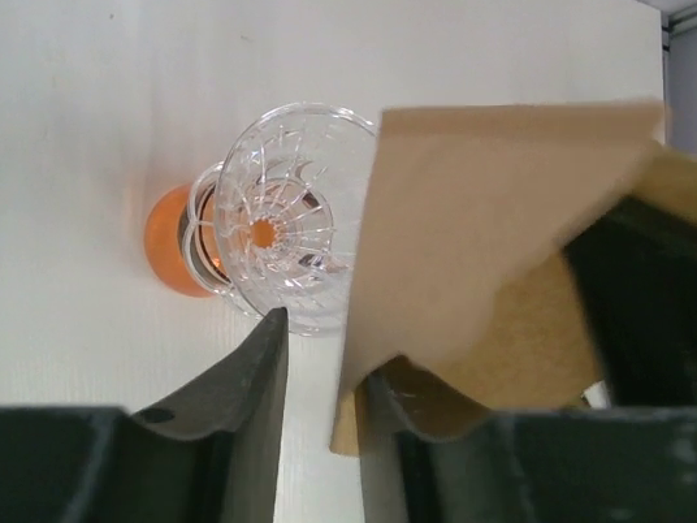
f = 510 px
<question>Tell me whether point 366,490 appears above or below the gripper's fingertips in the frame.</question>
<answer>below</answer>
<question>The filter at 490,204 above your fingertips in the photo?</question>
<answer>yes</answer>
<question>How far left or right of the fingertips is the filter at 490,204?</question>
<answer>right: 4.1 cm</answer>
